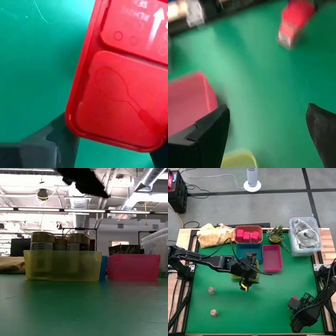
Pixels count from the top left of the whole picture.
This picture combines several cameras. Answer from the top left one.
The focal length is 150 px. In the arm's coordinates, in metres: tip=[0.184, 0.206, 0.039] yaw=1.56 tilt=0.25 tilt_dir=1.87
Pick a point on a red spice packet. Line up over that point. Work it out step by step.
Red spice packet: at (136, 74)
Spot straight below the gripper: (110, 110)
Gap right in the image ~ -0.003 m
Gap up in the image ~ 0.035 m
Image right, in the arm's axes = (cos(yaw), sin(yaw)) = (cos(1.56), sin(1.56)) = (0.011, 1.000)
Image up, in the arm's axes = (-sin(yaw), cos(yaw)) = (-1.000, 0.011)
Move = gap right * image right + gap up * image up = -0.003 * (0.011, 1.000) + 0.035 * (-1.000, 0.011) = (-0.035, -0.003) m
Target = tip + move = (0.184, 0.206) + (-0.035, -0.003) = (0.149, 0.203) m
Length of the move = sqrt((-0.035)**2 + (-0.003)**2) = 0.035 m
Already lined up (within 0.02 m)? 0.035 >= 0.02, so no
